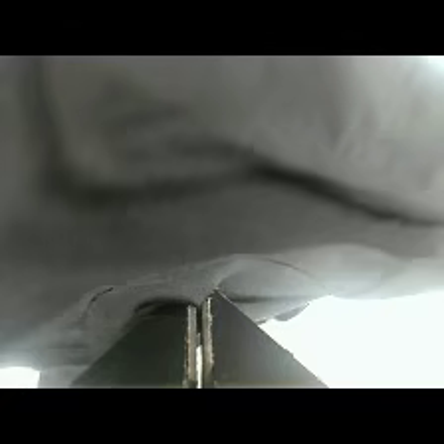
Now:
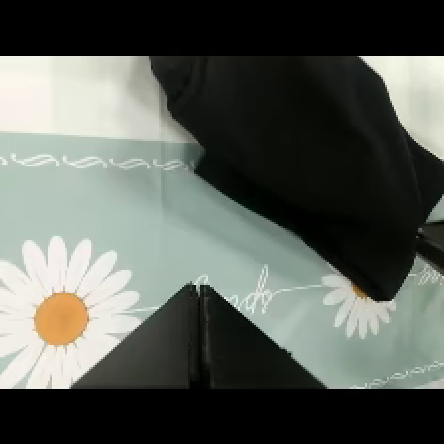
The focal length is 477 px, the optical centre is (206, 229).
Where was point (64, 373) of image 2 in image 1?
out of view
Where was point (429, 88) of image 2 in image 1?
out of view
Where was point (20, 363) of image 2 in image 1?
out of view
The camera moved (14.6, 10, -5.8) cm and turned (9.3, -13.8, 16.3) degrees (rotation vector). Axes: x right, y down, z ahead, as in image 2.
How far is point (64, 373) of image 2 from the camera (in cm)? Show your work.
Match in image 1: out of view, so can't triangulate
Depth ≈ 34.3 cm
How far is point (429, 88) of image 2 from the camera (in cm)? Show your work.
Match in image 1: out of view, so can't triangulate
Depth ≈ 56.0 cm
